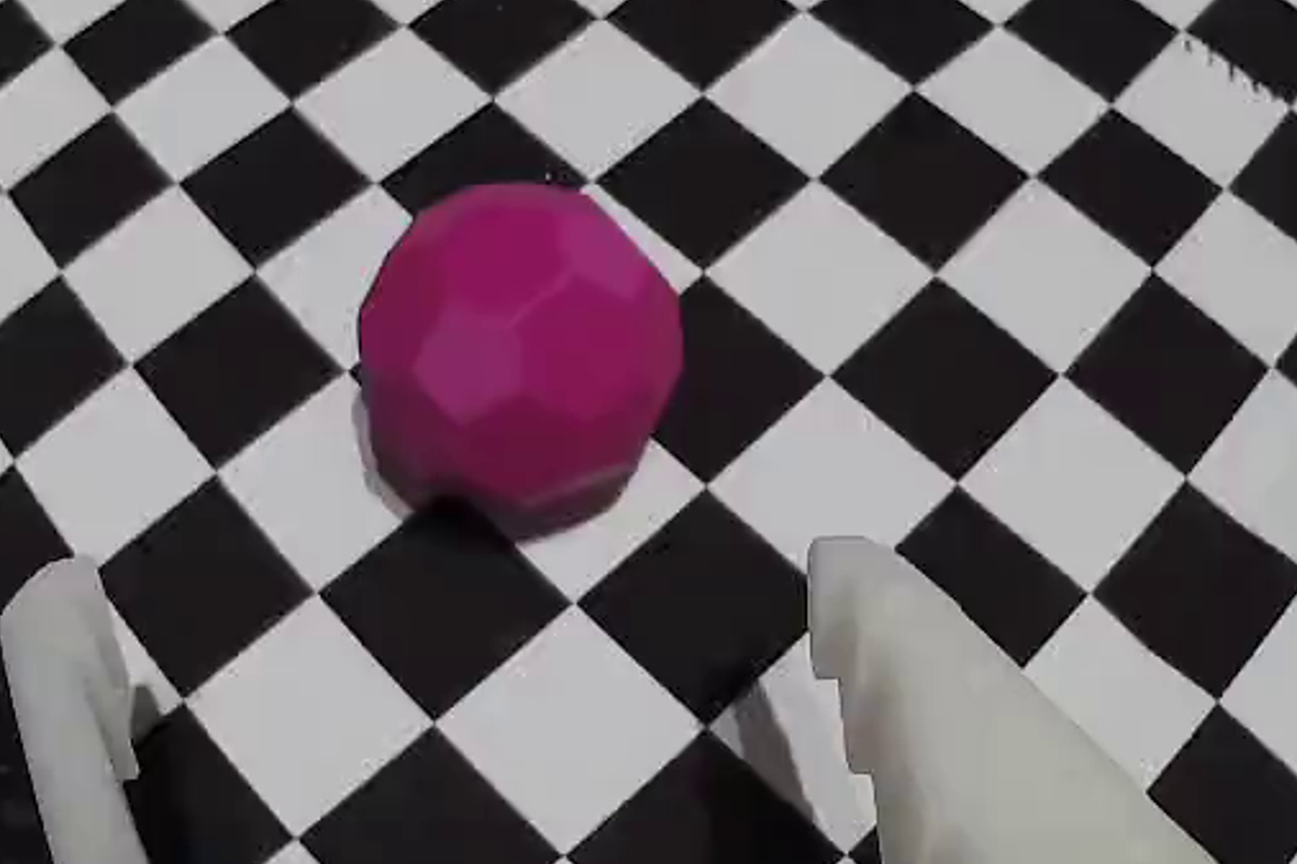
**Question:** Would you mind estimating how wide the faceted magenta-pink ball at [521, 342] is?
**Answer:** 3.2 cm.

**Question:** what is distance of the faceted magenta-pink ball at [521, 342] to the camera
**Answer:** 13.1 cm.

